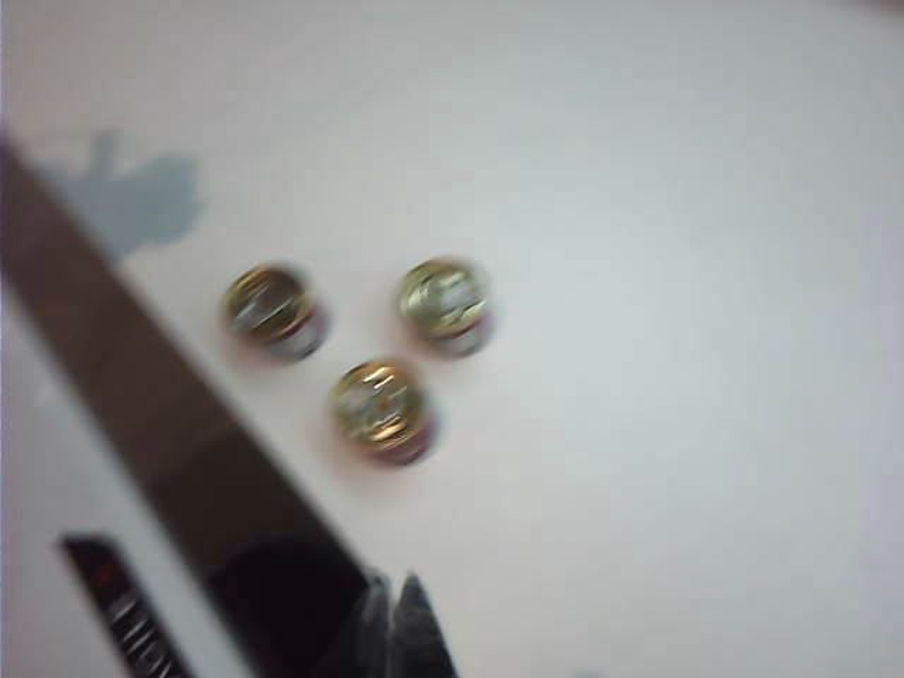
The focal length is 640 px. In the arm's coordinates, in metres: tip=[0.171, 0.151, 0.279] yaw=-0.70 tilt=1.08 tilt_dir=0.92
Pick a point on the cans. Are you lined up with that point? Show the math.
Cans: at (271, 312)
Spot straight below the gripper: (493, 676)
Error right in the image ≈ -0.132 m
Error up in the image ≈ 0.192 m
Image right, in the arm's axes = (cos(yaw), sin(yaw)) = (cos(-0.70), sin(-0.70)) = (0.765, -0.644)
Image up, in the arm's axes = (-sin(yaw), cos(yaw)) = (0.644, 0.765)
Move = error right × image right + error up × image up = -0.132 × (0.765, -0.644) + 0.192 × (0.644, 0.765) = (0.023, 0.232) m
Goal = tip + move = (0.171, 0.151) + (0.023, 0.232) = (0.194, 0.383) m
Length of the move = √(0.023² + 0.232²) = 0.233 m
Lined up (within 0.02 m)? 0.233 ≥ 0.02, so no
